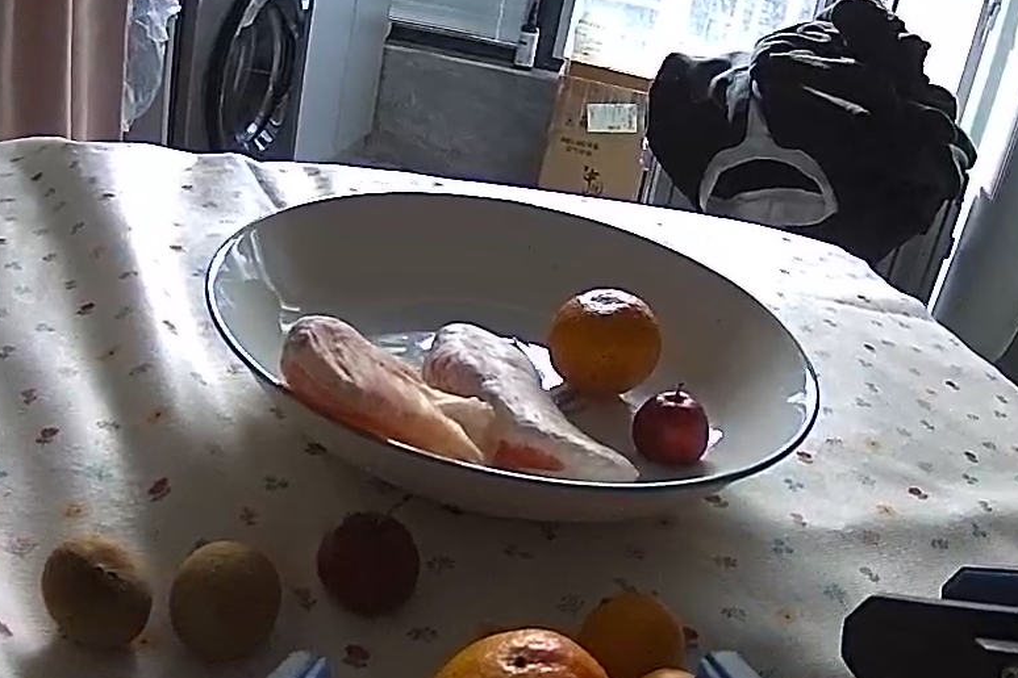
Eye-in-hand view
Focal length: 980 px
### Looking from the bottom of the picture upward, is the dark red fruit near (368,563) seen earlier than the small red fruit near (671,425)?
yes

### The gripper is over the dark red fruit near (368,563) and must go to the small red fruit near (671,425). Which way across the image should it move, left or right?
right

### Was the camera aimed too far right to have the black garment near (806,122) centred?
no

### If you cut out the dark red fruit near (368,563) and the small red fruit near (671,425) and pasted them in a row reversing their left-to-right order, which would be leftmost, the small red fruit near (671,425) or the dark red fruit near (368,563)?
the small red fruit

